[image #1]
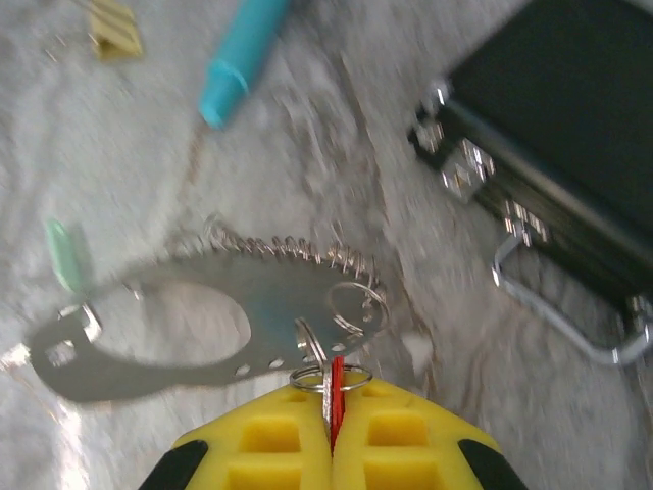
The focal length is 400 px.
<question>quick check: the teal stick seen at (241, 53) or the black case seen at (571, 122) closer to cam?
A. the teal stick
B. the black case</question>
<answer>B</answer>
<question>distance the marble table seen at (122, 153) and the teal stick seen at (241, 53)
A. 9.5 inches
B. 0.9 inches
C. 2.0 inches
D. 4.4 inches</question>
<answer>D</answer>
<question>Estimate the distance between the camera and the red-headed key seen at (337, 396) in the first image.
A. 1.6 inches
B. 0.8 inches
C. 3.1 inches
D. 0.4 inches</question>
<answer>C</answer>
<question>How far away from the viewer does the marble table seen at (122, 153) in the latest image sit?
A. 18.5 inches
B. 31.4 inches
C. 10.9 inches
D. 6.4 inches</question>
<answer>C</answer>
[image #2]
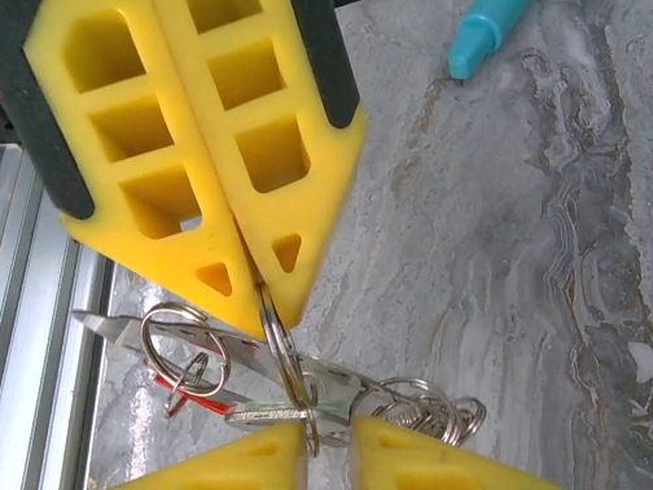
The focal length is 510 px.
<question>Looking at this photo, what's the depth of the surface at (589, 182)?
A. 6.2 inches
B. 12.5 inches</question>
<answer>B</answer>
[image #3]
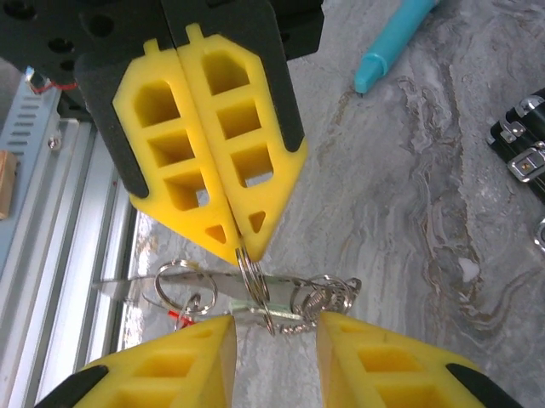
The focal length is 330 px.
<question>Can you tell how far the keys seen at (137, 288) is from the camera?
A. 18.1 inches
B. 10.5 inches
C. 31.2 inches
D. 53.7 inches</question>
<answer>B</answer>
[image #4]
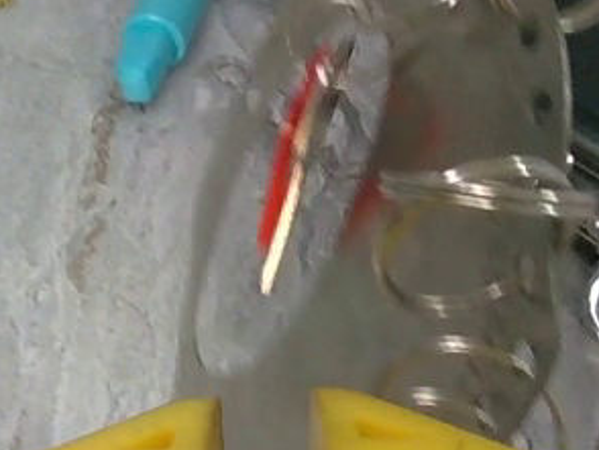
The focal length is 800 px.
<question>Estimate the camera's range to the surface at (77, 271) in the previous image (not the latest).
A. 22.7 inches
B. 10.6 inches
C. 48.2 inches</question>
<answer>B</answer>
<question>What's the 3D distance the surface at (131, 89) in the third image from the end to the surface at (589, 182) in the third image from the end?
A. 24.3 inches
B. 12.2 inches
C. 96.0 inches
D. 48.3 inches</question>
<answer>B</answer>
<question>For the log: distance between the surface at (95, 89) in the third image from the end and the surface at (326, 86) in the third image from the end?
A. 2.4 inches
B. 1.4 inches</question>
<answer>B</answer>
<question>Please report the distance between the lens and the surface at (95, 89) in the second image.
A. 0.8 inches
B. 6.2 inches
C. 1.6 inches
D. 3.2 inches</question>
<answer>D</answer>
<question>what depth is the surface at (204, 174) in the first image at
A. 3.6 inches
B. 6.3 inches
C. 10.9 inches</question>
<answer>C</answer>
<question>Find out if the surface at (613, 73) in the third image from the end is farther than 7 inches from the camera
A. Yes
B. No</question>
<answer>A</answer>
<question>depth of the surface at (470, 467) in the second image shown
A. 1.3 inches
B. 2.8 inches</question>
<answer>B</answer>
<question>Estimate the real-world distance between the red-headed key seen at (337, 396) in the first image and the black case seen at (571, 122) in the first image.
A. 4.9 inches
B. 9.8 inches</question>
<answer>B</answer>
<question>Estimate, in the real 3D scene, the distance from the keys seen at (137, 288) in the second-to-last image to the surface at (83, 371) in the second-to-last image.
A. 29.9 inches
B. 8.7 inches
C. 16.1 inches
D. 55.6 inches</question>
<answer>B</answer>
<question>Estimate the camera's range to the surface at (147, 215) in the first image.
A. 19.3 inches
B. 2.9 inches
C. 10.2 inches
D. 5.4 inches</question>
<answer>C</answer>
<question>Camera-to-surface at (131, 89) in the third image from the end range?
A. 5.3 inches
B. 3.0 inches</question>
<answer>B</answer>
